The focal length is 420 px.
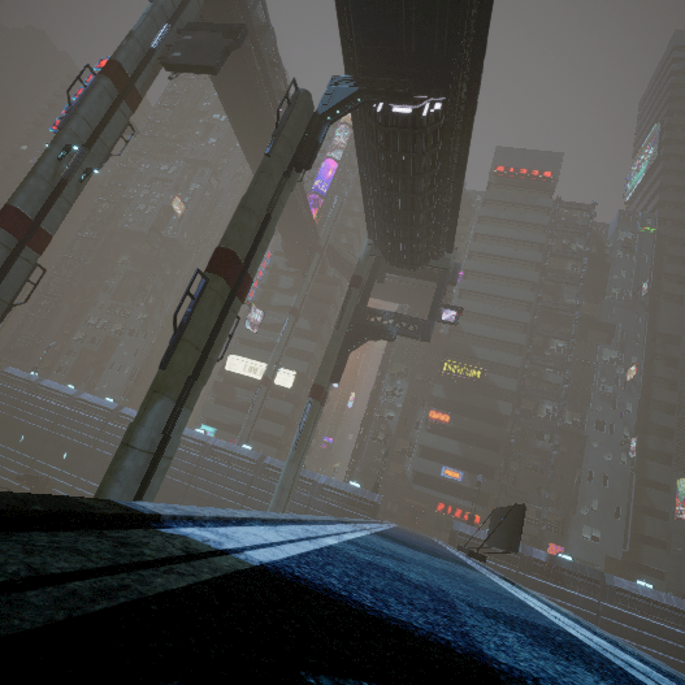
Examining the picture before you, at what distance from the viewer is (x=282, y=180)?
1691 centimetres

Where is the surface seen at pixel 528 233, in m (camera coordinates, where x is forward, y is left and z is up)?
(56.69, -24.81, 14.52)

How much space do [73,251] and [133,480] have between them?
73.6 metres

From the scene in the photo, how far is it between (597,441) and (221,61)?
168 ft

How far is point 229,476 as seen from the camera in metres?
39.8

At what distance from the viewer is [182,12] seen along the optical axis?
23.3 m

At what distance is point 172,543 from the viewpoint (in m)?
2.24

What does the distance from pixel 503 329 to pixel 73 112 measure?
46839 millimetres

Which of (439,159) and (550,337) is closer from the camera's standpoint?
(439,159)

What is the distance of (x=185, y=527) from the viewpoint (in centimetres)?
298

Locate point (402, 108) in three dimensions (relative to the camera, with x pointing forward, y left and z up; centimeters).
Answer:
(1806, -253, 996)

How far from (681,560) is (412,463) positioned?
90.2ft

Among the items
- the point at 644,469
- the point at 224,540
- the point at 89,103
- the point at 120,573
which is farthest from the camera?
the point at 644,469

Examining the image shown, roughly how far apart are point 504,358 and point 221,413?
36671 mm

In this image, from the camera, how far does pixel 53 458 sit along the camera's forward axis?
142ft

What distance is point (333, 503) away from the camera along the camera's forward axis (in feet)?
124

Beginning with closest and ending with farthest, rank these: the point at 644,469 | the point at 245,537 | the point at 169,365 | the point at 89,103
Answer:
the point at 245,537, the point at 169,365, the point at 89,103, the point at 644,469

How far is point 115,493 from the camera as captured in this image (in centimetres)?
1174

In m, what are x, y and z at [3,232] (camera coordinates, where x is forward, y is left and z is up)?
(16.94, 14.06, 4.55)

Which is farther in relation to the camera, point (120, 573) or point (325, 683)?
point (120, 573)

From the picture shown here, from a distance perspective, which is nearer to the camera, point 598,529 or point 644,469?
point 598,529

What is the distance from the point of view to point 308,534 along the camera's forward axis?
4995 millimetres

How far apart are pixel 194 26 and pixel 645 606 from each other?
162 ft
